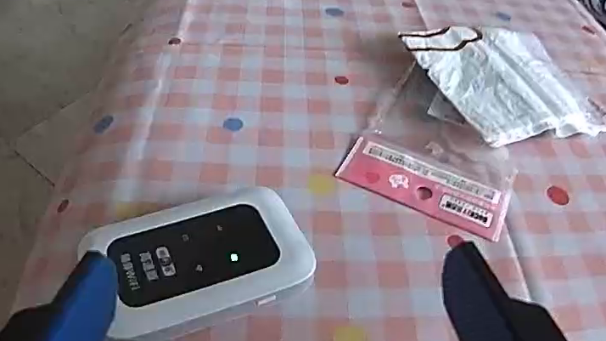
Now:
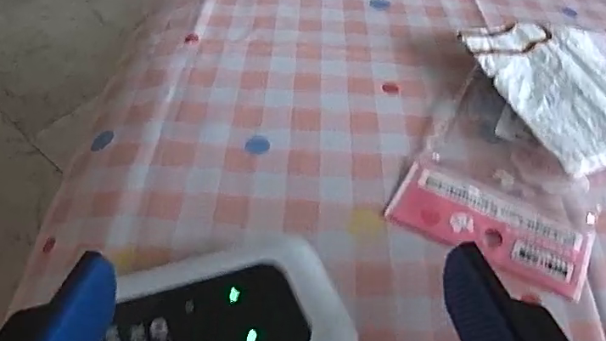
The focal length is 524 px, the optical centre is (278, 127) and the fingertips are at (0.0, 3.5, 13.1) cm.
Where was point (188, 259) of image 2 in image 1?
[182, 205]
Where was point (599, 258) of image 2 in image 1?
[516, 210]
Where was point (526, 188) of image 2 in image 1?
[453, 156]
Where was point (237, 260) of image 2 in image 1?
[220, 204]
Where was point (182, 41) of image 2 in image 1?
[167, 43]
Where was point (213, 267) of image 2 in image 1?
[202, 209]
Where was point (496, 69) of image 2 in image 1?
[431, 63]
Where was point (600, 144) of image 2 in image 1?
[517, 121]
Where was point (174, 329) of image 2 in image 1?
[174, 254]
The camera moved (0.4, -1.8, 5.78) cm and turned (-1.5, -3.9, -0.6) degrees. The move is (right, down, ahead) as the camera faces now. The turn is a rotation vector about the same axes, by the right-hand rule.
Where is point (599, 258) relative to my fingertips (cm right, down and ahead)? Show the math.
Same point in image 1: (516, 210)
Lens distortion: too large to triangulate
Depth by eye ≈ 19.4 cm
Right of the camera ≈ 14.1 cm
Down from the camera ≈ 5.8 cm
Offset = (right, down, depth) - fingertips = (14.1, 5.8, 19.4) - (0.0, 3.5, 13.1) = (14.1, 2.3, 6.3) cm
If I closed now, would that point be between the fingertips? no
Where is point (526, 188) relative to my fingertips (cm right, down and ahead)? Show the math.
Same point in image 1: (453, 156)
Lens distortion: too large to triangulate
Depth by eye ≈ 22.6 cm
Right of the camera ≈ 11.7 cm
Down from the camera ≈ 2.9 cm
Offset = (right, down, depth) - fingertips = (11.7, 2.9, 22.6) - (0.0, 3.5, 13.1) = (11.7, -0.6, 9.5) cm
If I closed now, would that point be between the fingertips? no
